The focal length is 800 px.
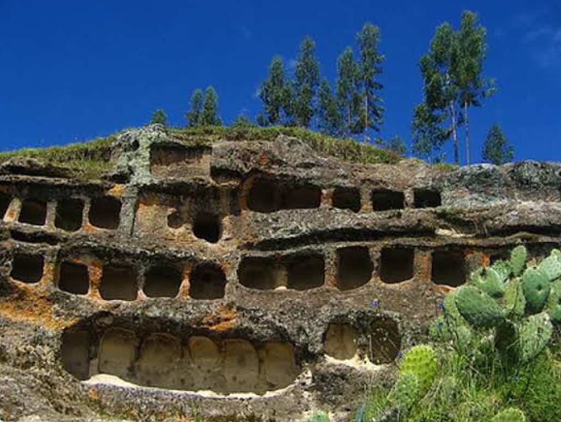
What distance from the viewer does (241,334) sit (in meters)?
25.4

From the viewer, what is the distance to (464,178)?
97.9 feet

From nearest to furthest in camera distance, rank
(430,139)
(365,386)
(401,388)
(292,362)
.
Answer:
(401,388), (365,386), (292,362), (430,139)

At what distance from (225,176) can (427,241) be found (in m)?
7.67

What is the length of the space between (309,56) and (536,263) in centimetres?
2786

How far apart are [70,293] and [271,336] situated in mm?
6928

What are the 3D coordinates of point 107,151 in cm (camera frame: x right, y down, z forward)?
(-690, -236, 3174)

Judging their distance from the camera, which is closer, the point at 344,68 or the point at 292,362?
the point at 292,362

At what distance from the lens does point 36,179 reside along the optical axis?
2763 cm

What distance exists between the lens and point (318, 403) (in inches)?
920

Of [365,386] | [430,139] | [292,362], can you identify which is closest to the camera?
[365,386]

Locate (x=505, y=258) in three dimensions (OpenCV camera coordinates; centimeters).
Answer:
(742, 157, 2643)

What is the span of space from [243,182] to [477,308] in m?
18.0

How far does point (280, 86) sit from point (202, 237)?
20.7 m

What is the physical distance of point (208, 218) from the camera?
2949 centimetres

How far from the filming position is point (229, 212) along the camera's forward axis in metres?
29.2

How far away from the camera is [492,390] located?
38.1 ft

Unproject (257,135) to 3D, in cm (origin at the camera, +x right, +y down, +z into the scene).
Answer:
(-97, -312, 3304)

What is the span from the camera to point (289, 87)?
4908 cm

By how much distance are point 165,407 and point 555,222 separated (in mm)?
14261

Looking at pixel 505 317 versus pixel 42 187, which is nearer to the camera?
pixel 505 317

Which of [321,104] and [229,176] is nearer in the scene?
[229,176]

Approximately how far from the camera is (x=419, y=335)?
2401cm
